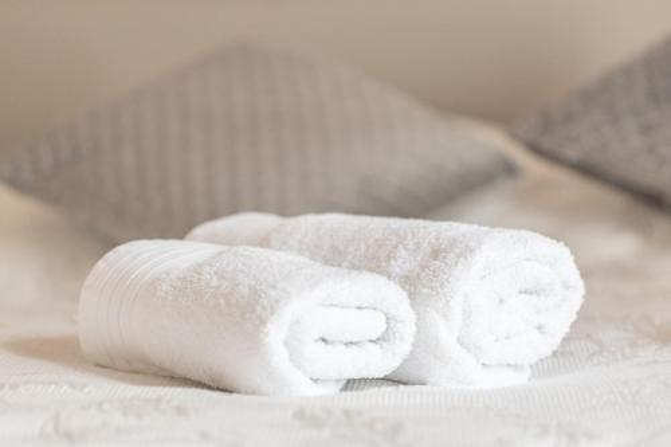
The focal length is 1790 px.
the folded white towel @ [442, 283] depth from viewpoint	1.41 metres
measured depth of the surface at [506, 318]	1.47 metres
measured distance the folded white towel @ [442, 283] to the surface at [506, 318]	0.09 metres
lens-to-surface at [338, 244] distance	1.51 metres
